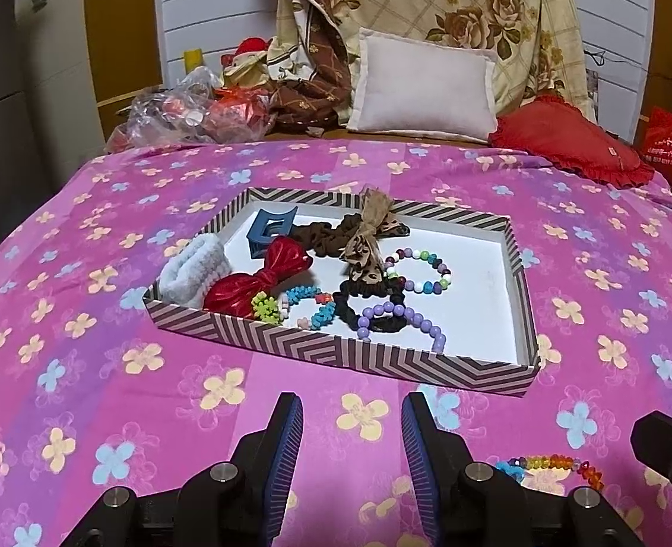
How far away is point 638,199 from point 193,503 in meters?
0.872

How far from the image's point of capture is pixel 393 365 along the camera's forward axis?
10.04 inches

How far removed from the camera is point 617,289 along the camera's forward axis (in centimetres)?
34.2

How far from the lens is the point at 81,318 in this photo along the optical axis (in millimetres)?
333

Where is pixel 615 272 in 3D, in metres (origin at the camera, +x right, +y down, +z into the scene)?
(0.358, -0.011, 0.370)

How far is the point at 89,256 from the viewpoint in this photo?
435 millimetres

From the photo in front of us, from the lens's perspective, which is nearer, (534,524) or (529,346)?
(534,524)

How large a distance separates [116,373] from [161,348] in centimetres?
5.0

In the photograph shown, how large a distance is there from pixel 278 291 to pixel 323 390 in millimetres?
121

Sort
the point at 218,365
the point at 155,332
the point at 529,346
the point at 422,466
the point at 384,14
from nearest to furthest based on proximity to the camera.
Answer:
the point at 422,466 → the point at 529,346 → the point at 218,365 → the point at 155,332 → the point at 384,14

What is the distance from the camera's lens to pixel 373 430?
23.2 centimetres

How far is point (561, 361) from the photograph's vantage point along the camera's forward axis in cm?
26.9

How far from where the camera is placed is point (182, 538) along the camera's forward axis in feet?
0.169

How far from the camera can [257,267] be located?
15.11 inches

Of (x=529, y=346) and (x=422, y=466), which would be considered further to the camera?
(x=529, y=346)

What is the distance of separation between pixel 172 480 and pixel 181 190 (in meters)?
0.501

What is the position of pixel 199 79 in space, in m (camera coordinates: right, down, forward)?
(-0.407, -0.582, 0.923)

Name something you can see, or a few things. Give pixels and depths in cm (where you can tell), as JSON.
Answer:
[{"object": "rainbow bracelet", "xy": [552, 461]}, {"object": "bed", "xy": [57, 386], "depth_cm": 25.9}, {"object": "tray", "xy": [348, 350], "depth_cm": 25.7}]
